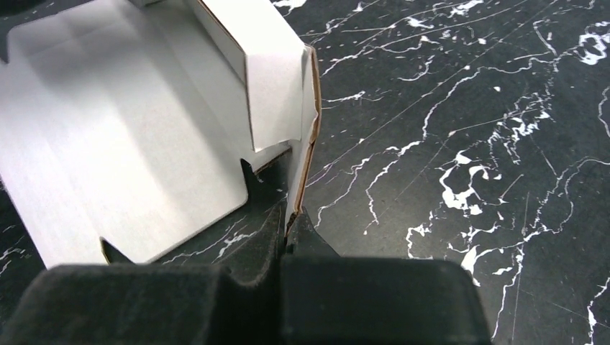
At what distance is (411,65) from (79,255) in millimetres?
236

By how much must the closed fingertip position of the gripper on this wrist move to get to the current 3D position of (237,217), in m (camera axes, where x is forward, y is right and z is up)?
(0.018, -0.029, -0.005)

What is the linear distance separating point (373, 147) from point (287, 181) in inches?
2.33

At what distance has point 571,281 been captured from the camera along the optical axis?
17.1 cm

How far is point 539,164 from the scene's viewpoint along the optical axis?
0.664 ft

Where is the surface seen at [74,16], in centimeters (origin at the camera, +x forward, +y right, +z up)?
(19.6, -14.7, 10.1)

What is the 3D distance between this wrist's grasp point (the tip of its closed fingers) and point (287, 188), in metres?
0.030

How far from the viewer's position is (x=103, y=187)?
16.1cm

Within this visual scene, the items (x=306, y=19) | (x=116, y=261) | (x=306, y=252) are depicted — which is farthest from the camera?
(x=306, y=19)

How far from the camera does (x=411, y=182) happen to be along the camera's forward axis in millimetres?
187

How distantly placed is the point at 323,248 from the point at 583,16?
346 millimetres

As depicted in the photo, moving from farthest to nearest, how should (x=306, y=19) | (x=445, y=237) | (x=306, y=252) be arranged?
(x=306, y=19), (x=445, y=237), (x=306, y=252)

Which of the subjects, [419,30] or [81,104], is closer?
[81,104]

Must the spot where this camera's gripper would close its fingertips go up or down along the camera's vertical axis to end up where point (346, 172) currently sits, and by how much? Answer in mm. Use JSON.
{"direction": "up", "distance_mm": 20}

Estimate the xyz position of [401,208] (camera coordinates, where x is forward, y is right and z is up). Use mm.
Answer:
(179, 55, -19)

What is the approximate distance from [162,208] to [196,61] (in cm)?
9.0

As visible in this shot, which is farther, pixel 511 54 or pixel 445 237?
pixel 511 54

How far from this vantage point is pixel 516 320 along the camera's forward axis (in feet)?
0.521

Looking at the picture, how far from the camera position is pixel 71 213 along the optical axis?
0.156 m

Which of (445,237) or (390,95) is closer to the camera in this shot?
(445,237)

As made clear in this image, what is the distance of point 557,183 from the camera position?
7.77 inches

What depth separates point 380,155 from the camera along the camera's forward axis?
19.3 centimetres

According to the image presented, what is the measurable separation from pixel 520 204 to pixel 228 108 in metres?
0.185

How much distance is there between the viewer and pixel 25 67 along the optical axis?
0.181m

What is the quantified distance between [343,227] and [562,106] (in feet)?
0.637

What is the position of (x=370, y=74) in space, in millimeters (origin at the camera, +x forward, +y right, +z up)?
(221, 46, 72)

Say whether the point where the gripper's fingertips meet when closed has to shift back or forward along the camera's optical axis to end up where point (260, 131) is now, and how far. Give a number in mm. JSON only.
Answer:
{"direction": "back", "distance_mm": 31}
